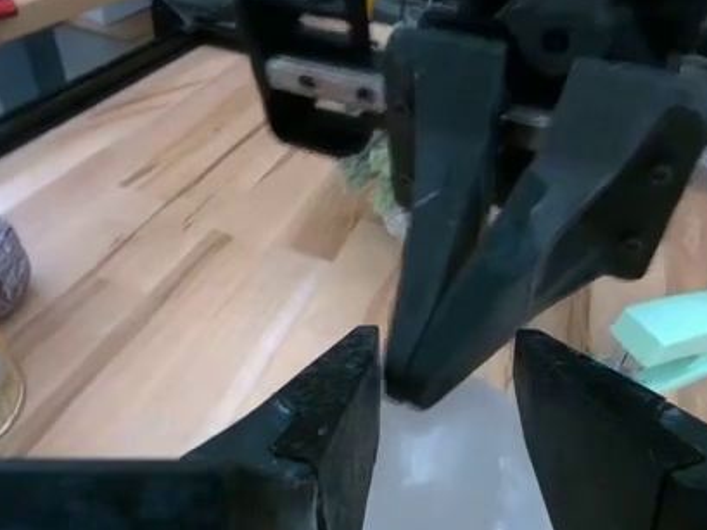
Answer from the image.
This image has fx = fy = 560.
Depth-wise, the point at (x=339, y=268) exceeds the point at (x=277, y=111) by 16.5 centimetres.
Relative to the camera, the point at (x=130, y=330) sits at a depth of 30.1 centimetres.
The camera's distance to the point at (x=704, y=491) comes out to 4.9 centimetres.
Measured from the camera, the farther of the point at (x=367, y=434) and the point at (x=251, y=159) is the point at (x=251, y=159).
The distance between the lens and the point at (x=282, y=287) is 33.2 centimetres.
A string stretched from the point at (x=251, y=159) to the point at (x=130, y=330) would measure 18.1 centimetres.
